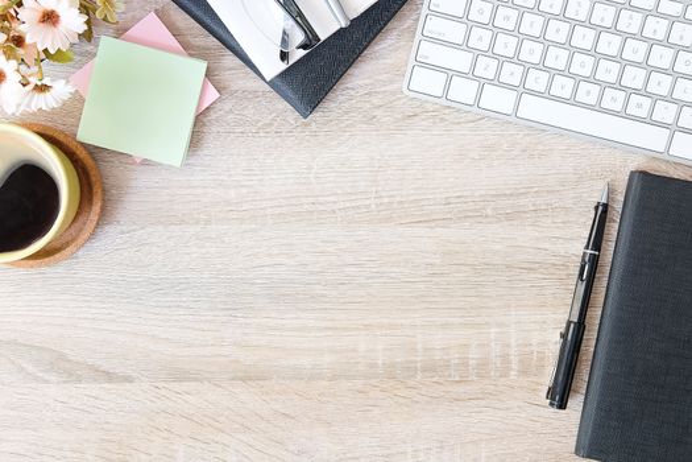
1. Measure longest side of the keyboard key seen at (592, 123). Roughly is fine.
The longest visible dimension of the keyboard key seen at (592, 123) is 108 millimeters.
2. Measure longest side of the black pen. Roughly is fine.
The longest visible dimension of the black pen is 161 millimeters.
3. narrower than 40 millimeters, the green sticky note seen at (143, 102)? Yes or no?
No
